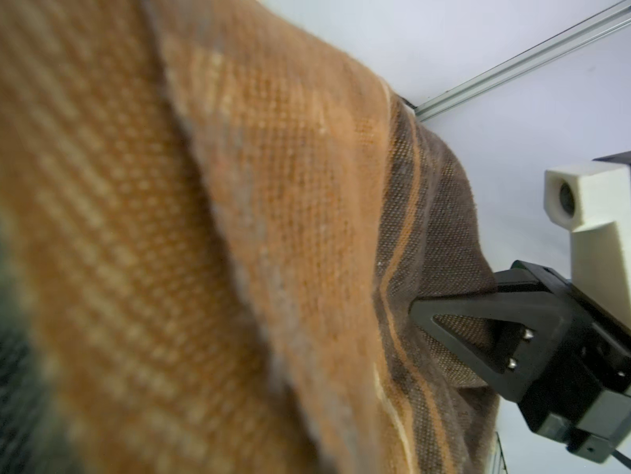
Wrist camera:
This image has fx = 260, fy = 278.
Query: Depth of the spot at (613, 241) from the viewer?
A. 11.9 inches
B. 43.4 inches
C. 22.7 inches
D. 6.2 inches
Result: D
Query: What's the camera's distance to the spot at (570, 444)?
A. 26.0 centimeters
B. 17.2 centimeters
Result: B
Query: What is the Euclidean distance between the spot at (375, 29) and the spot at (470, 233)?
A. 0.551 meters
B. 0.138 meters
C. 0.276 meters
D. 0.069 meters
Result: C
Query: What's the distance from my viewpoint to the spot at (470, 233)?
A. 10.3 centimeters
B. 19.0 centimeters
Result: B
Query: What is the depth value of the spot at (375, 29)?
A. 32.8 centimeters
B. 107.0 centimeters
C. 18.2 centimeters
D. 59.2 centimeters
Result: A
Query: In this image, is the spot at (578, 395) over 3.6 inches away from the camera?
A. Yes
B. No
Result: A
